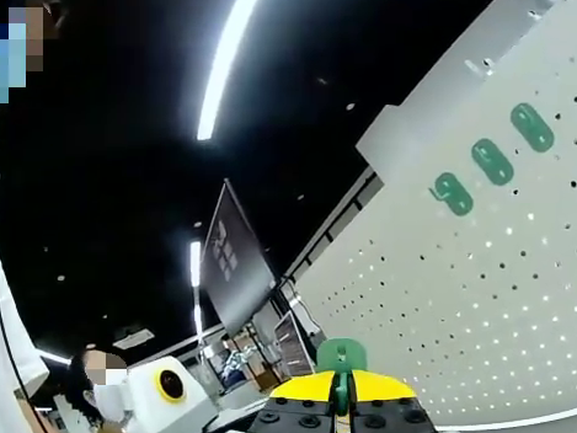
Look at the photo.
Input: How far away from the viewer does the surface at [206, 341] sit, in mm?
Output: 5060 mm
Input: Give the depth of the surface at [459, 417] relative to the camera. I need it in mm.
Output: 232 mm
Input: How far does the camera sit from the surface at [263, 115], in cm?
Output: 233.5 cm
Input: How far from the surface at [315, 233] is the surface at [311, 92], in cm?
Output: 290.8 cm
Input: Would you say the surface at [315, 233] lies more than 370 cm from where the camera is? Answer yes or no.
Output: yes
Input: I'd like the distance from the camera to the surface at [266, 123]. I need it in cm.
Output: 243.0 cm
